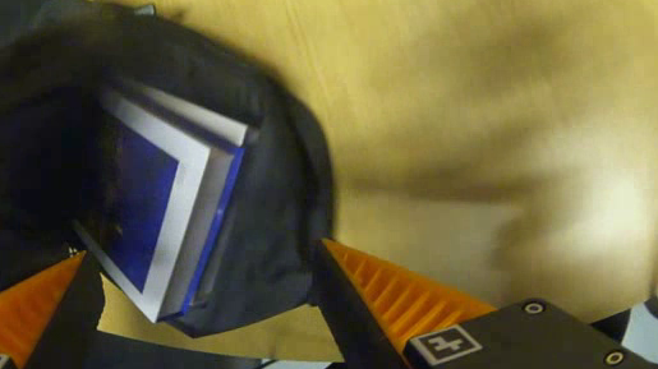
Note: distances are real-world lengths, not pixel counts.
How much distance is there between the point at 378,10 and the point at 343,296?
194mm

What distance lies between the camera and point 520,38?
196 mm

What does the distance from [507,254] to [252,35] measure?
0.252 m

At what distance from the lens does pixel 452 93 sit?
0.733 ft

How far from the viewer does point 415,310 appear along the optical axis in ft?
0.393

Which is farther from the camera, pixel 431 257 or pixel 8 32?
pixel 8 32

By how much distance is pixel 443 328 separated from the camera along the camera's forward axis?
110 millimetres

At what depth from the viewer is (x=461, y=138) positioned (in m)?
0.225

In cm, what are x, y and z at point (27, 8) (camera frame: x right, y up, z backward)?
(-67.1, 43.8, -66.2)

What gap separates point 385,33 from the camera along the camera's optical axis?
0.239m

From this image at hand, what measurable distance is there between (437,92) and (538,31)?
72 mm

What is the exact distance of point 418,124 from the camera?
237mm

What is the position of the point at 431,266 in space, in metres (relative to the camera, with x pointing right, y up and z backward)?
(0.064, -0.057, -0.242)

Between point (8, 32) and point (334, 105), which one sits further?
point (8, 32)

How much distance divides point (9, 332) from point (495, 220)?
0.224 m

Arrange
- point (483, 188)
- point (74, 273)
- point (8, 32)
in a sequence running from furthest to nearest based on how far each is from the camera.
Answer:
1. point (8, 32)
2. point (483, 188)
3. point (74, 273)

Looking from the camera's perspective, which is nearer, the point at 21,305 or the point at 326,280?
the point at 21,305

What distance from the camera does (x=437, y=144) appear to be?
0.233 m

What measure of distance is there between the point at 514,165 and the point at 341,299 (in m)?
0.132

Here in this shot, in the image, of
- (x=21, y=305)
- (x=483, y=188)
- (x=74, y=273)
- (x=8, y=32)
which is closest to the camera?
(x=21, y=305)

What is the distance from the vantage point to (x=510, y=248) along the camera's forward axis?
21.6cm

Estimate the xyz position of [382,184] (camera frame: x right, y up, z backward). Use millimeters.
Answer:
(33, -1, -253)

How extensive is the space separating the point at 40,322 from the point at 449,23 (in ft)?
0.808
